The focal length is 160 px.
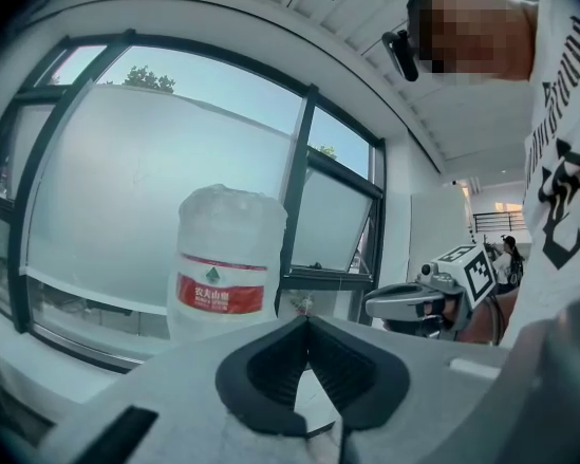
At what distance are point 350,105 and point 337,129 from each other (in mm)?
281

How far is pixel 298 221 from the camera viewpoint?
1.10m

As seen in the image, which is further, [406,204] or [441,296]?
[406,204]

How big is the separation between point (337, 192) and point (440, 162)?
72.76 inches

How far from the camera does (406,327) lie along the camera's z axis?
17.5 centimetres

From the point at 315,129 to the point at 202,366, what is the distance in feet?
4.90

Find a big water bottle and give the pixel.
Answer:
(228,259)

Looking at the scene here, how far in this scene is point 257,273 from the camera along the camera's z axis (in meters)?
0.32

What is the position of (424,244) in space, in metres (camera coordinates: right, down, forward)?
(0.993, 0.087, 0.947)

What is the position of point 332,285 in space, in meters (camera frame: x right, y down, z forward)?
(0.290, 0.375, 1.041)

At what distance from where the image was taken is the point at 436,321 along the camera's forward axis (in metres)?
0.15

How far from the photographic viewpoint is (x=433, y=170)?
1.62 meters

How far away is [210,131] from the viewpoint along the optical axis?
833 millimetres

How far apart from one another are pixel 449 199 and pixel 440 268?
1.17 metres

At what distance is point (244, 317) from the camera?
29.6 cm

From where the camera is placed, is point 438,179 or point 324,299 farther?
point 438,179

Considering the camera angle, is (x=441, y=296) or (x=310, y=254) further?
(x=310, y=254)

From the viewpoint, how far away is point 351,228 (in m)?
1.34
